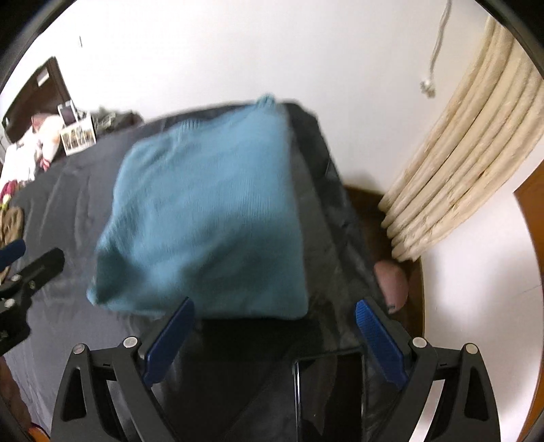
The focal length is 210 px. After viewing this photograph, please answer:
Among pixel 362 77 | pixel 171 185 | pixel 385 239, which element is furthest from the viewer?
pixel 385 239

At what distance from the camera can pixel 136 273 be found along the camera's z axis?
0.16 metres

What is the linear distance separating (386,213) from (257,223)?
1.04m

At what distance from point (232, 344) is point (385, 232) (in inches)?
42.34

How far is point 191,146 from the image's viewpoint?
227mm

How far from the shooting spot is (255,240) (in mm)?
176

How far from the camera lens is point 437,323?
66.1 centimetres

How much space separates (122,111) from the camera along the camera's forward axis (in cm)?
72.8

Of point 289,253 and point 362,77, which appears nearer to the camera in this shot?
point 289,253

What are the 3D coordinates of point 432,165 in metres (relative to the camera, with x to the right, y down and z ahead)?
(0.624, -0.289, 0.612)

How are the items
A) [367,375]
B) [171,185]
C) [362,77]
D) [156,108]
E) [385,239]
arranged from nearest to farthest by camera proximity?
[367,375] → [171,185] → [362,77] → [156,108] → [385,239]

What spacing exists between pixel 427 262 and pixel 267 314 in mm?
966

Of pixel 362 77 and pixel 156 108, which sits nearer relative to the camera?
pixel 362 77

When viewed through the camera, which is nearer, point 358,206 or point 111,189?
point 111,189

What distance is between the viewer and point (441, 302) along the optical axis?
665mm

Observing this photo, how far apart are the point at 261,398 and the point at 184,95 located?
104.3 cm

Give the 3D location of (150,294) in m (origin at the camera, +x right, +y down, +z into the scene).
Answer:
(-0.113, 0.051, 0.159)

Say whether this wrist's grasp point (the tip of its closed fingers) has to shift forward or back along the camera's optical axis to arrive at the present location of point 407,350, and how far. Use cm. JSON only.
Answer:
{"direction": "back", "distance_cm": 6.9}

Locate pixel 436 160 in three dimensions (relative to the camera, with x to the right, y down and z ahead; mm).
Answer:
(631, -302, 589)

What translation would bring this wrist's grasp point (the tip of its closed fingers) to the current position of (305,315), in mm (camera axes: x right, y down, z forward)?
(28, 37, 56)

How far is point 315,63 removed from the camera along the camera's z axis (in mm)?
559

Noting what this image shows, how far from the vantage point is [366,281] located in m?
0.20

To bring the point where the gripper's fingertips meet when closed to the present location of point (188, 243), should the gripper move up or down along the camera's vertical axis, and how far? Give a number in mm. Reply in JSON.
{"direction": "up", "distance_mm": 32}

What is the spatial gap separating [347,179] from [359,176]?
0.227 ft

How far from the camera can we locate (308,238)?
0.22m

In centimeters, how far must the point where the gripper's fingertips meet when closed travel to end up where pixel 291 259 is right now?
5.5
